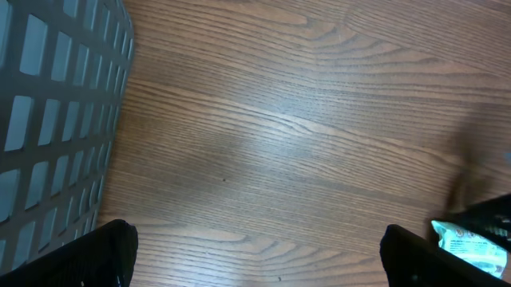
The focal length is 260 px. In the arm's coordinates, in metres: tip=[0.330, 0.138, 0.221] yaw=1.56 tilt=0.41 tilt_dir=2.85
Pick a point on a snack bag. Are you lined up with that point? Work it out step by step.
Snack bag: at (465, 244)
Spot straight below the gripper: (234, 159)
Gap right in the picture ≈ 0.305 m
Gap up in the picture ≈ -0.111 m
Picture right, in the arm's axes = (cos(yaw), sin(yaw)) = (cos(1.56), sin(1.56)) = (0.011, 1.000)
Picture up, in the arm's axes = (-sin(yaw), cos(yaw)) = (-1.000, 0.011)
Move = gap right × picture right + gap up × picture up = 0.305 × (0.011, 1.000) + (-0.111) × (-1.000, 0.011) = (0.114, 0.304) m
New position = tip + move = (0.330, 0.138) + (0.114, 0.304) = (0.444, 0.442) m
Distance to move = √(0.114² + 0.304²) = 0.325 m
Lined up (within 0.02 m)? 0.325 ≥ 0.02, so no
